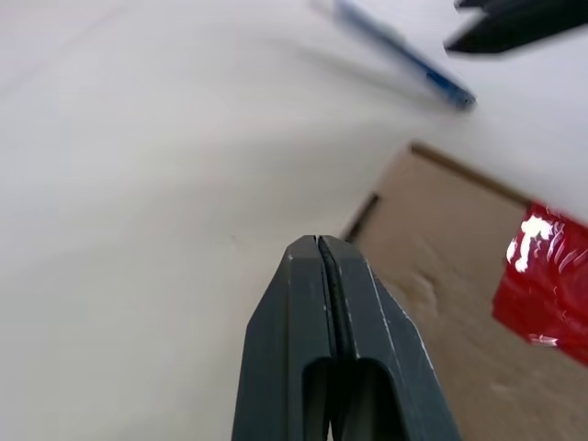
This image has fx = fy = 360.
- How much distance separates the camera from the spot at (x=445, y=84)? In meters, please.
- 0.251 m.
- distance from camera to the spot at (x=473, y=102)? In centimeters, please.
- 24.6 cm.
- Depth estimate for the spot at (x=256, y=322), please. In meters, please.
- 0.063 m.
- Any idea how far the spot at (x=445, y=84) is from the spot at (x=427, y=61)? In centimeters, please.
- 3.2 cm.
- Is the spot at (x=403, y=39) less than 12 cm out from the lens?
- No.
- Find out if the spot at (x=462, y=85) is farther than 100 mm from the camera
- Yes.
